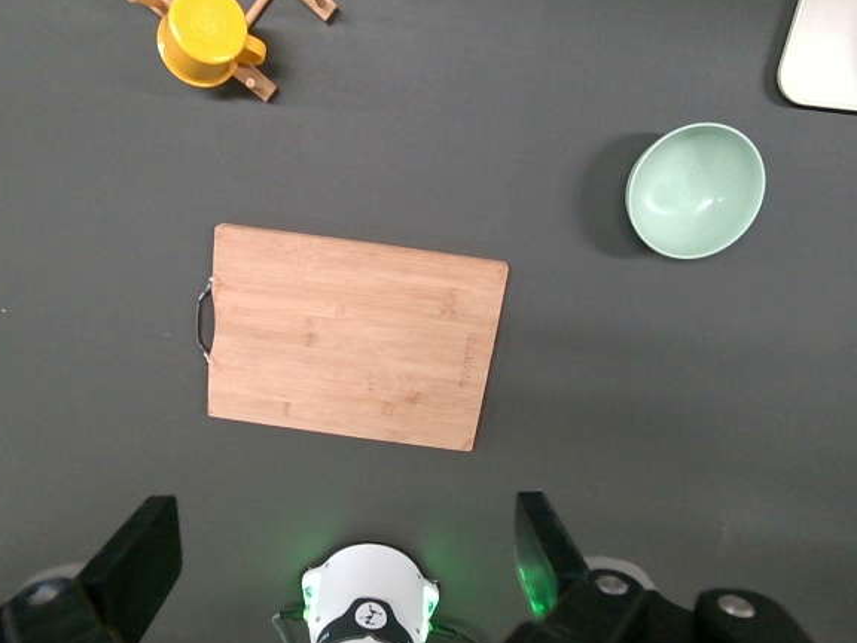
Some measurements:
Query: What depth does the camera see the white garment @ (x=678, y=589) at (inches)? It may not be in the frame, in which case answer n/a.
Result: n/a
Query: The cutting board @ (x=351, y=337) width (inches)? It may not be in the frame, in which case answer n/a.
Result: around 12.9 in
